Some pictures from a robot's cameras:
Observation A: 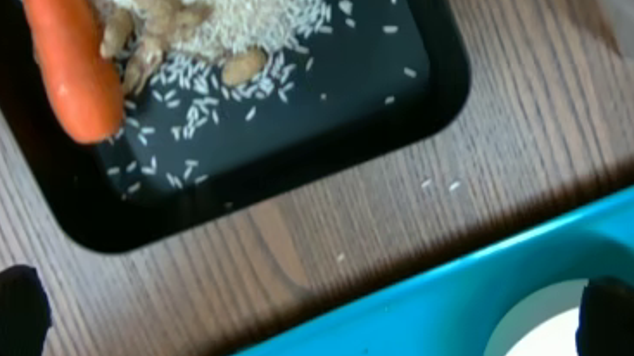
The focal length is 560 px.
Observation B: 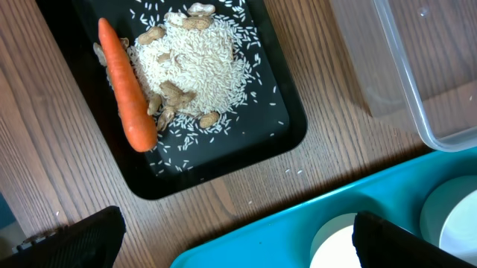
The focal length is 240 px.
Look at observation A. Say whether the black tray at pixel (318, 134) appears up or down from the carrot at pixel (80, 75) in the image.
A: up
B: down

B

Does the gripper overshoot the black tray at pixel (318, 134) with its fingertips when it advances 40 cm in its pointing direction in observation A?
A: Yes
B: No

A

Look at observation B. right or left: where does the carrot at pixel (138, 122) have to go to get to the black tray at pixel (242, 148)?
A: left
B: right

B

